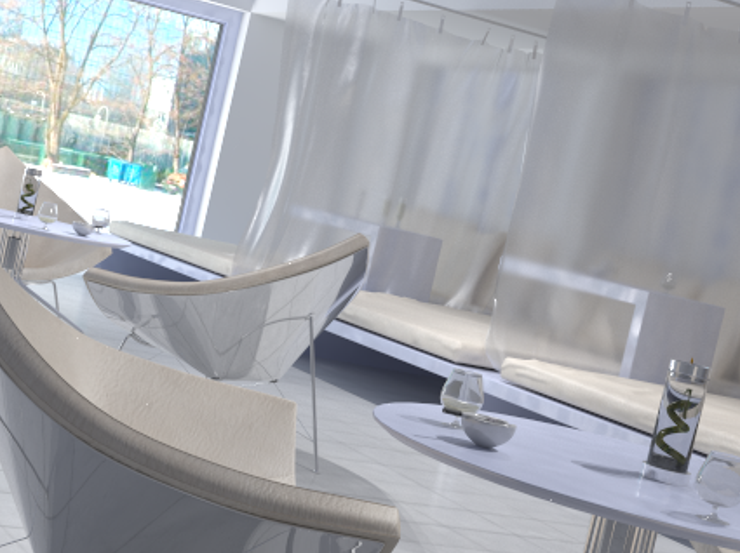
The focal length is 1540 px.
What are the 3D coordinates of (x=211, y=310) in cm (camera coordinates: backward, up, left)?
(-466, -10, 48)

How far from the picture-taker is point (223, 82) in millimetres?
11004

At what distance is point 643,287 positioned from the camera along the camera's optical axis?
21.3ft

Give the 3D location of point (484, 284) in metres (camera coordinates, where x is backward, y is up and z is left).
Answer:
(-8.75, -0.04, -0.63)

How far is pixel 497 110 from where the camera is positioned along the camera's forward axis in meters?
8.64

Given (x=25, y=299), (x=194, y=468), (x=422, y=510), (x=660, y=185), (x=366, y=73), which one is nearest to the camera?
(x=194, y=468)

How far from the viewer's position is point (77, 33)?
12.1m

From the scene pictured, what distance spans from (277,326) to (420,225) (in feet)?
12.5

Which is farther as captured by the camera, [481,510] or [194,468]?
[481,510]

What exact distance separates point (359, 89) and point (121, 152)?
469 cm

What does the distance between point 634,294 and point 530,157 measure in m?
0.81

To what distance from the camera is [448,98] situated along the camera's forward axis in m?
8.52

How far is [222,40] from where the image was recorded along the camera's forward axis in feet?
36.0

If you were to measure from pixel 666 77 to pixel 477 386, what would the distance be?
13.5 ft

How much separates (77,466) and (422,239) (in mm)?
6599

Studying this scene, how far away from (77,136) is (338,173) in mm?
4607

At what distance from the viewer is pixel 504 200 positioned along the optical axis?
8725mm

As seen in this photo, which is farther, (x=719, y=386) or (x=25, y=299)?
(x=719, y=386)

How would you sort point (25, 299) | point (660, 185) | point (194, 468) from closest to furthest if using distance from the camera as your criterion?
1. point (194, 468)
2. point (25, 299)
3. point (660, 185)

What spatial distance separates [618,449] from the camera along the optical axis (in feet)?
8.96

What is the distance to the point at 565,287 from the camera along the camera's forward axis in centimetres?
626

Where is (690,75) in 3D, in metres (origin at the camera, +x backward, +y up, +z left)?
(-6.41, 0.81, -1.28)
